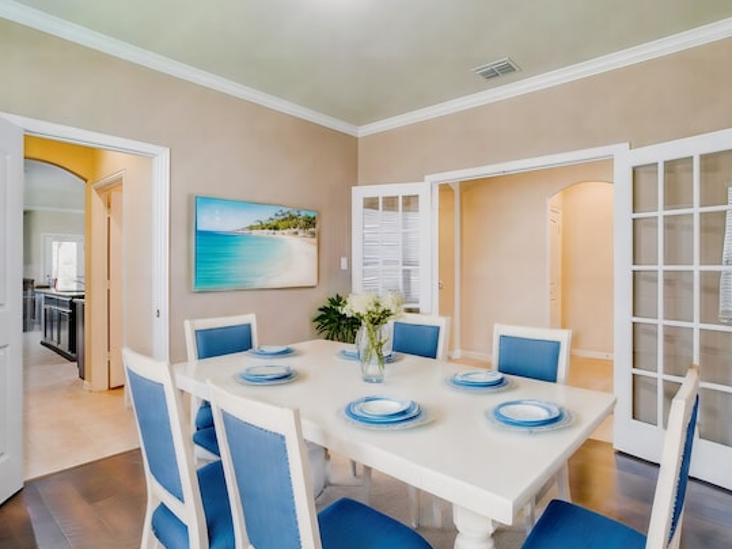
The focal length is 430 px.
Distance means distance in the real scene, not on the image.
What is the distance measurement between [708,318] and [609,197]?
12.4 ft

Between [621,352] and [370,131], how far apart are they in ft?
9.99

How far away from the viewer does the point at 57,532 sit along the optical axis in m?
2.02

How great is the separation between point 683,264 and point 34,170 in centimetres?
835

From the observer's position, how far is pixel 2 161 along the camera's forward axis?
2249 mm

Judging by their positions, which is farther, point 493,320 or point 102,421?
point 493,320

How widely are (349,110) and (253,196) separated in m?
1.24

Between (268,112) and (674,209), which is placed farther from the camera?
(268,112)

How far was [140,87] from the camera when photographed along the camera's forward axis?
2919mm

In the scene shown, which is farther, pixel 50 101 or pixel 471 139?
pixel 471 139

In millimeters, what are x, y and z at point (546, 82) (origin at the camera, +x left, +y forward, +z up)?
(-1370, 3245, 1459)

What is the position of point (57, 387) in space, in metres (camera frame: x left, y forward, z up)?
(3.11, 4.30, -1.14)

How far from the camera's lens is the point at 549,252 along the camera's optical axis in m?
5.44

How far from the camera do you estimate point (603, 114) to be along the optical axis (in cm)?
302

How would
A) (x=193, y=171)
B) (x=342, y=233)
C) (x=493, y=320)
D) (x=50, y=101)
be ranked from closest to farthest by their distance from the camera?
(x=50, y=101) → (x=193, y=171) → (x=342, y=233) → (x=493, y=320)

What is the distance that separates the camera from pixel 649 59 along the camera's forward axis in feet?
9.26

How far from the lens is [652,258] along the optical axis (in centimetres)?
280

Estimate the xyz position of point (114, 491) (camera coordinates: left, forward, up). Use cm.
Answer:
(141, 239, -121)

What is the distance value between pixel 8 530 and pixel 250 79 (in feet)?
10.3

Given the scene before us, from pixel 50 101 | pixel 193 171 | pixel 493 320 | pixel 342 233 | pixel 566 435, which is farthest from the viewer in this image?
pixel 493 320

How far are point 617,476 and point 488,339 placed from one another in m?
3.23

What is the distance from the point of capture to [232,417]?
3.62 feet

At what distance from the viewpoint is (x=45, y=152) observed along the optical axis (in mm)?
3885
